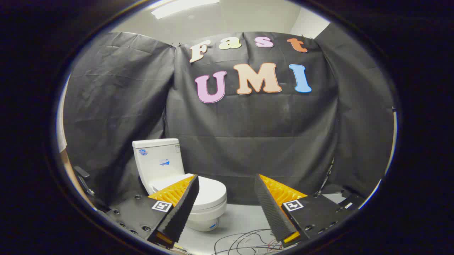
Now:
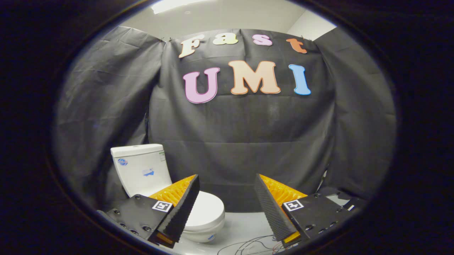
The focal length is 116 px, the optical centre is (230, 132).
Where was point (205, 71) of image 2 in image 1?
[213, 75]
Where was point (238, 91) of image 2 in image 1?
[243, 91]
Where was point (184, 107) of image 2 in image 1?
[197, 107]
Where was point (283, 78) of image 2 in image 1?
[284, 78]
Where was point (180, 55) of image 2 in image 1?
[190, 60]
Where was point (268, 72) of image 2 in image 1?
[270, 73]
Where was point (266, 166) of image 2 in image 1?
[270, 160]
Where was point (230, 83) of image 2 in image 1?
[236, 84]
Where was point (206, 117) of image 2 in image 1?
[216, 114]
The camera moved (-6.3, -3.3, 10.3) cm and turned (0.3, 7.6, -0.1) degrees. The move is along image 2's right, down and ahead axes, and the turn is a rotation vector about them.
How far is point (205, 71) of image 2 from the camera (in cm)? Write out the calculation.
Match in image 1: (213, 75)
Lens distortion: too large to triangulate
Depth by eye ~ 73.6 cm
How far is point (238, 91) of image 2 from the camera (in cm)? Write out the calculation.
Match in image 1: (243, 91)
Lens distortion: too large to triangulate
Depth by eye ~ 72.4 cm
